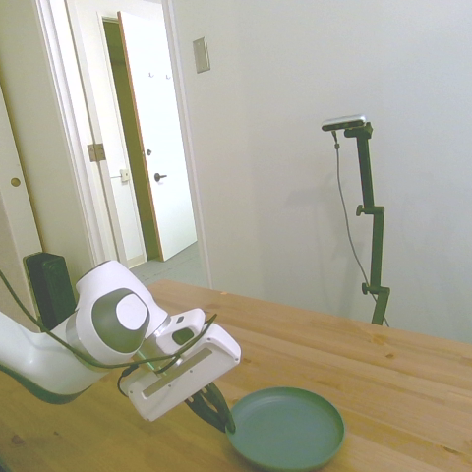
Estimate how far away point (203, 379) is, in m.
0.610
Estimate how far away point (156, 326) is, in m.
0.588
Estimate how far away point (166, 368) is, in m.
0.598
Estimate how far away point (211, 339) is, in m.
0.588
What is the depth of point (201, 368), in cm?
60.7
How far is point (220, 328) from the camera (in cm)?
61.8
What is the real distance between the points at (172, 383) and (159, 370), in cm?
3.3
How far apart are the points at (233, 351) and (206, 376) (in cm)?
6.1
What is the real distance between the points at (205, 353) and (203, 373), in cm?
3.3
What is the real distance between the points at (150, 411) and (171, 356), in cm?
11.1
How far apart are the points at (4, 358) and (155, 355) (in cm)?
20.1
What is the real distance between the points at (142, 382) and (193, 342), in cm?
11.6
